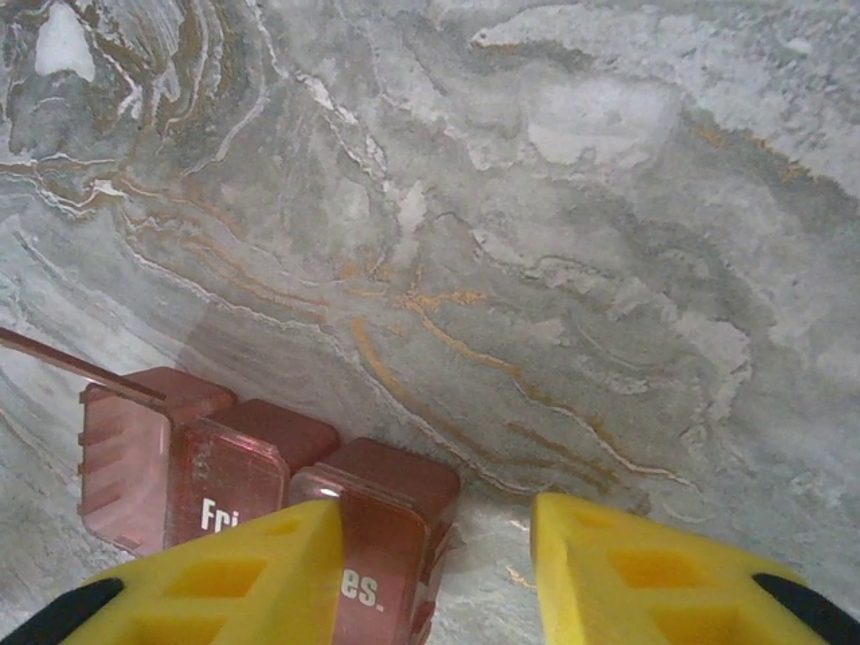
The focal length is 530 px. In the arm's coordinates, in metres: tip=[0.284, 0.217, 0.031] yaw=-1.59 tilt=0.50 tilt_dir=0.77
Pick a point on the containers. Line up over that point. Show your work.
Containers: pixel (257, 470)
Spot straight below the gripper: (437, 521)
Gap right in the picture ≈ -0.035 m
Gap up in the picture ≈ 0.006 m
Picture right, in the arm's axes = (cos(yaw), sin(yaw)) = (cos(-1.59), sin(-1.59)) = (-0.019, -1.000)
Picture up, in the arm's axes = (-sin(yaw), cos(yaw)) = (1.000, -0.019)
Move = gap right × picture right + gap up × picture up = -0.035 × (-0.019, -1.000) + 0.006 × (1.000, -0.019) = (0.007, 0.035) m
New position = tip + move = (0.284, 0.217) + (0.007, 0.035) = (0.291, 0.252) m
Distance to move = √(0.007² + 0.035²) = 0.036 m
Lined up already (within 0.02 m)? 0.036 ≥ 0.02, so no
